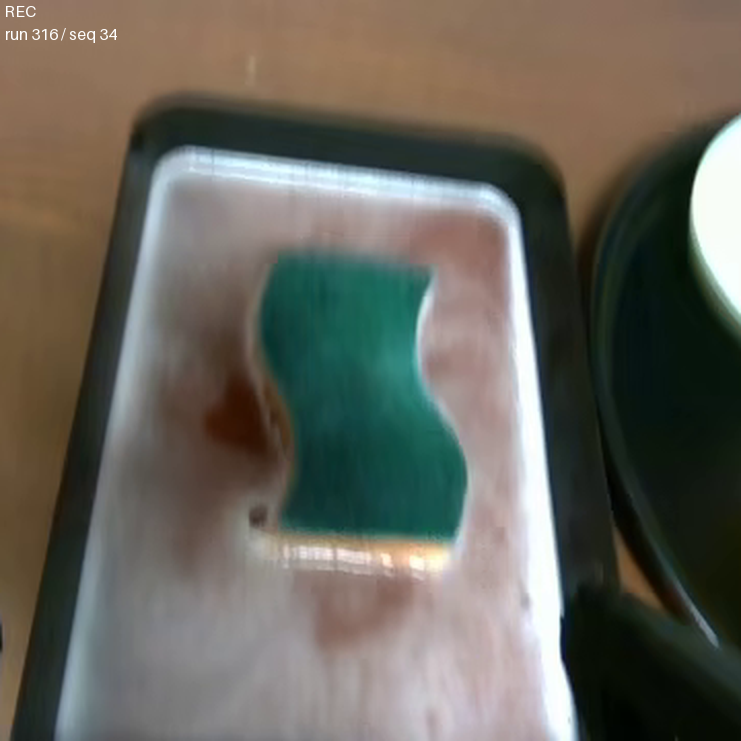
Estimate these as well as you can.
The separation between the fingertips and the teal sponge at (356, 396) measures 157 millimeters.
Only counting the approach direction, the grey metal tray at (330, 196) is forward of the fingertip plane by 248 millimeters.
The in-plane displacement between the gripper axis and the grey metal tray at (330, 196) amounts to 23 millimeters right and 8 millimeters up.
